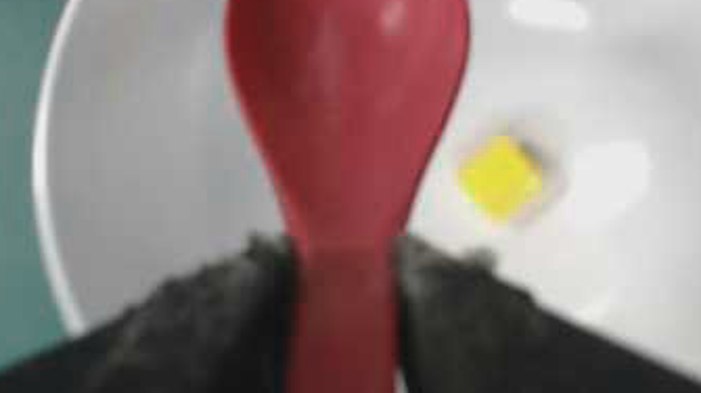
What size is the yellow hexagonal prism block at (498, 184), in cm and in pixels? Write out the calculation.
Physical size ≈ 1.8 cm
Edges: (476, 207), (532, 151)
Size in pixels = sqrt((532 - 476)^2 + (207 - 151)^2) = 79 px
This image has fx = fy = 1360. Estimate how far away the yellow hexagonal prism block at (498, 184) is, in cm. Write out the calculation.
Distance from the camera = focal length * physical size / size in pixels = 1360 * 1.8 / 79 = 31.0 cm
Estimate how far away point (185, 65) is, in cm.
28.8
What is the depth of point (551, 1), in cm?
29.7
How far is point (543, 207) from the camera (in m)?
0.299
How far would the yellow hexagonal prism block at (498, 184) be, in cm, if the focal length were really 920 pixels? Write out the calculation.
Distance from the camera = focal length * physical size / size in pixels = 920 * 1.8 / 79 = 21.0 cm
